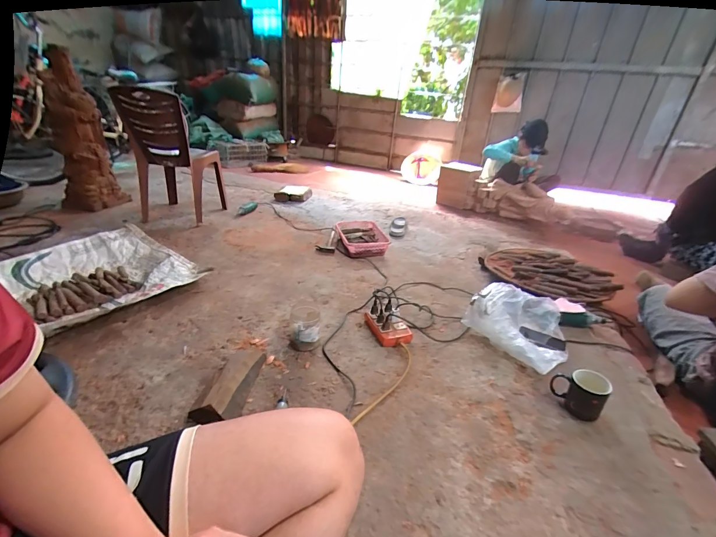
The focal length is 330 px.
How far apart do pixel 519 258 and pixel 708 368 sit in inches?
28.29

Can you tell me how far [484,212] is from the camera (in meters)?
2.24

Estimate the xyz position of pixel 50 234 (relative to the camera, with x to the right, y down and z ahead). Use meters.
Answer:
(-1.226, -0.136, 1.316)

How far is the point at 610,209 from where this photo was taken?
2.32 m

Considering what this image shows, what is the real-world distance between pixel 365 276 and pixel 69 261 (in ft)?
3.43

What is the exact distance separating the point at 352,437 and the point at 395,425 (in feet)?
1.02

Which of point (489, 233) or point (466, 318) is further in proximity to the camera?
point (489, 233)

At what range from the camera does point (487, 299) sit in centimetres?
105.8

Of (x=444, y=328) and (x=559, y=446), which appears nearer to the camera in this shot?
(x=559, y=446)

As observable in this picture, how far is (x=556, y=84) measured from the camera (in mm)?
2295

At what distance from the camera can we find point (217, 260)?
4.449 feet

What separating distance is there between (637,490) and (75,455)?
36.74 inches

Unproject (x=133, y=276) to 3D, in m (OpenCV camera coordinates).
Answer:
(-0.792, 0.030, 1.161)

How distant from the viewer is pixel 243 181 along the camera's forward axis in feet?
7.07

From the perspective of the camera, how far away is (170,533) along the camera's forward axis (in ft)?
1.19

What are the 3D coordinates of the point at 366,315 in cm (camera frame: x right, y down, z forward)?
(3.0, 16.1, 111.7)

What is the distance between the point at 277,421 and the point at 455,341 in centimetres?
72.6

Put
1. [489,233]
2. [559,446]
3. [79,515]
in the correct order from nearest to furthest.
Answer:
[79,515], [559,446], [489,233]

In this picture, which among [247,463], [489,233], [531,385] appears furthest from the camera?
[489,233]

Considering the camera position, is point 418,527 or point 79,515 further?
point 418,527

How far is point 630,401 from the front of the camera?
83.3 centimetres

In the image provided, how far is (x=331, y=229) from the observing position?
5.695 ft

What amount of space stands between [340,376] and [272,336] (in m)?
0.26
